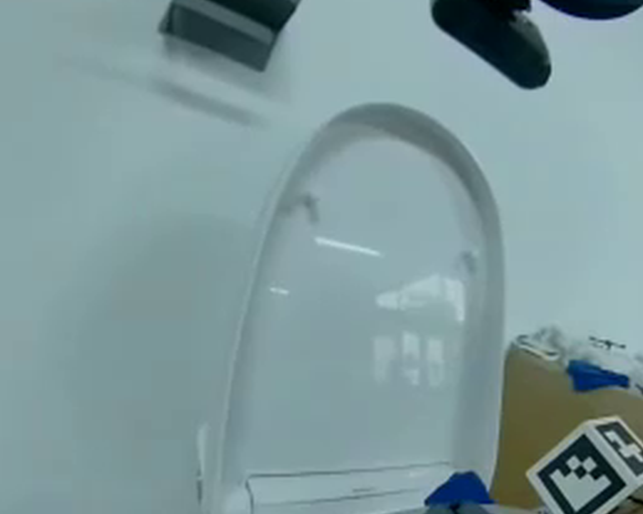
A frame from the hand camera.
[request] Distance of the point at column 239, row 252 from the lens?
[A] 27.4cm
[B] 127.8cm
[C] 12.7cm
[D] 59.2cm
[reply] D
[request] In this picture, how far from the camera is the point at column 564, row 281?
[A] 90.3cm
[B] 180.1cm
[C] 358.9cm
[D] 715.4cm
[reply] A
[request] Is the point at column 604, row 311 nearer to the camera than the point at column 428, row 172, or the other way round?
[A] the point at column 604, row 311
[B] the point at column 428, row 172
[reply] B
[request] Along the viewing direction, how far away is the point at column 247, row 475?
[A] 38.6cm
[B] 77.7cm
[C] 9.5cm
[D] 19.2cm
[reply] A
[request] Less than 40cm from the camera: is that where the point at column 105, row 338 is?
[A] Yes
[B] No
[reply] B
